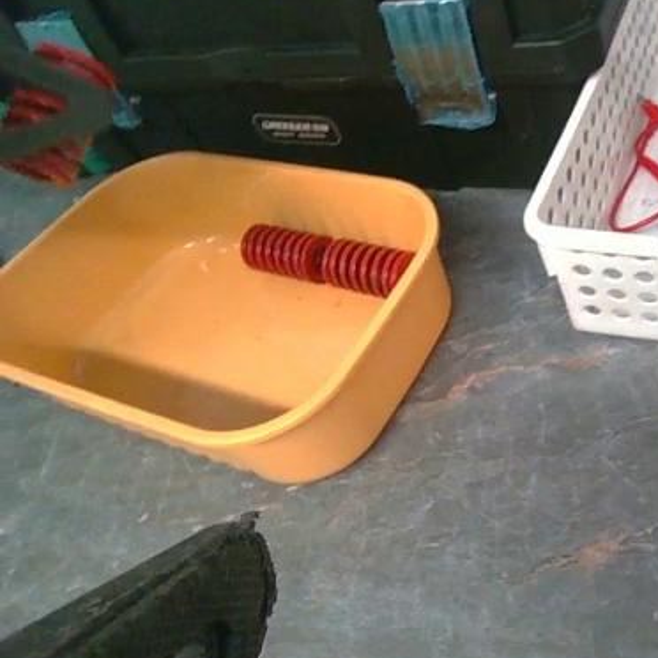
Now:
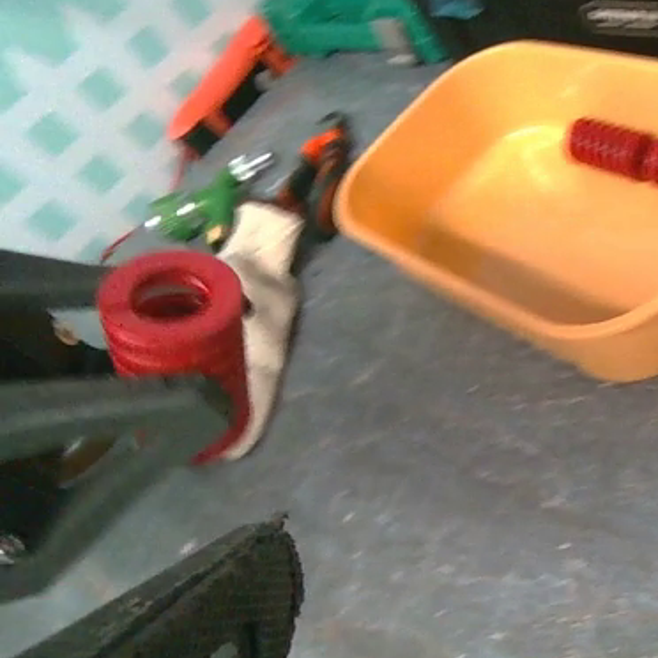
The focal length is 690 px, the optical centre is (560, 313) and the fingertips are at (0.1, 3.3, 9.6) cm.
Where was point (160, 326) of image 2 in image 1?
out of view
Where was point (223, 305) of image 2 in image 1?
out of view
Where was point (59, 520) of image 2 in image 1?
out of view
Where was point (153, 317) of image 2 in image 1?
out of view
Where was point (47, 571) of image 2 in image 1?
out of view
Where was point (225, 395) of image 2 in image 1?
out of view
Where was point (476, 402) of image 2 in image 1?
[147, 532]
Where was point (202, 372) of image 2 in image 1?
out of view
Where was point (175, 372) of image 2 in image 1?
out of view
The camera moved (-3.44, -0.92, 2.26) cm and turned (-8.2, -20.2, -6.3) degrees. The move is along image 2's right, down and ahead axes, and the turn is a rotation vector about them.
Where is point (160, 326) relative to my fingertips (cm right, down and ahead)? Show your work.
Match in image 1: out of view, so can't triangulate
Depth by eye ≈ 15.2 cm
Right of the camera = (x − centre x) × depth / focal length = (160 − 560) × 15.2 / 690 = -8.8 cm
Down from the camera = (y − centre y) × depth / focal length = (326 − 313) × 15.2 / 690 = 0.3 cm
From the fingertips = (right, down, depth) − fingertips = (-8.8, 0.3, 15.2) − (0.1, 3.3, 9.6) = (-8.9, -3.0, 5.6) cm
Would closing now pinch that exact spot? no
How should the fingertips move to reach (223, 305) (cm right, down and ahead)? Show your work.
Match in image 1: out of view, so can't triangulate
Depth by eye ≈ 16.0 cm
Right of the camera = (x − centre x) × depth / focal length = (223 − 560) × 16.0 / 690 = -7.8 cm
Down from the camera = (y − centre y) × depth / focal length = (305 − 313) × 16.0 / 690 = -0.2 cm
From the fingertips = (right, down, depth) − fingertips = (-7.8, -0.2, 16.0) − (0.1, 3.3, 9.6) = (-7.9, -3.5, 6.4) cm
Would closing now pinch that exact spot? no
